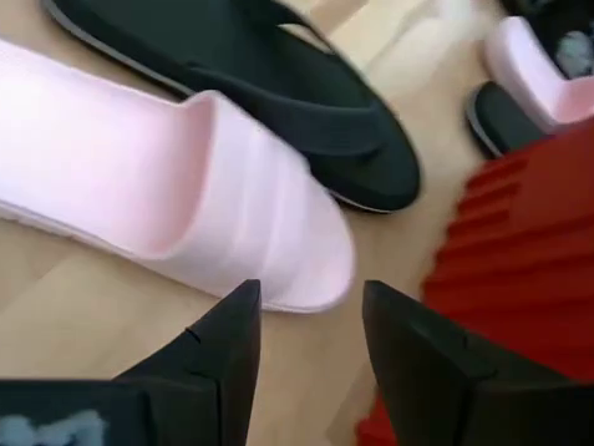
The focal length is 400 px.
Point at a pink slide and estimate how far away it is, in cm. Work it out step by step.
Pixel: (150, 176)
Edges: (85, 242), (139, 92)
Span in pixels = sqrt((139 - 85)^2 + (242 - 92)^2) = 159 px
Physical span: about 8.9 cm
Depth = focal length * physical span / span in pixels = 400 * 8.9 / 159 = 22.4 cm
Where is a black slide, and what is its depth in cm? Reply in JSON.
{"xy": [202, 44], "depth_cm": 25.3}
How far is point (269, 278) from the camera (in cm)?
21.9
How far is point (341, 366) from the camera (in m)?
0.271
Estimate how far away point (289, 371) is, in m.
0.252
